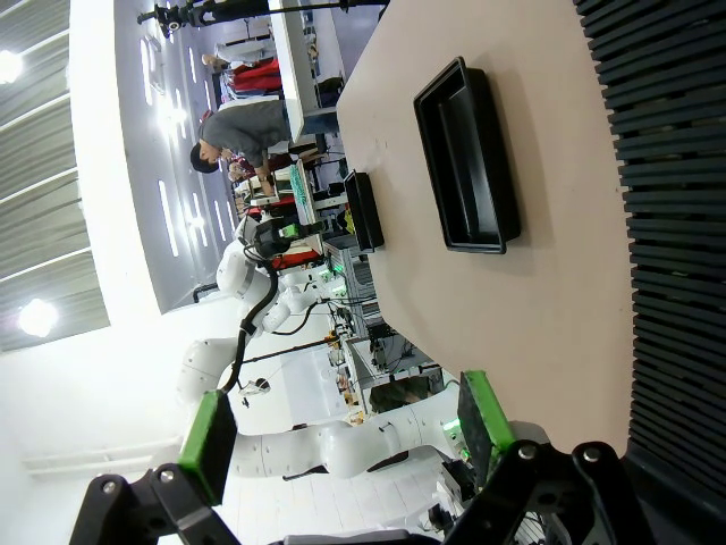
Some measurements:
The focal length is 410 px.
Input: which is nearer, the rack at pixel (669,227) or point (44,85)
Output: The rack at pixel (669,227)
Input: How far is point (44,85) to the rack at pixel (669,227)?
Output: 5.62 m
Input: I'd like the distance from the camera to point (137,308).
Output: 3.89 m
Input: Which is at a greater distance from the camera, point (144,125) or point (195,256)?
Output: Point (195,256)
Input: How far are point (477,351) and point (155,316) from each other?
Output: 4.14 m
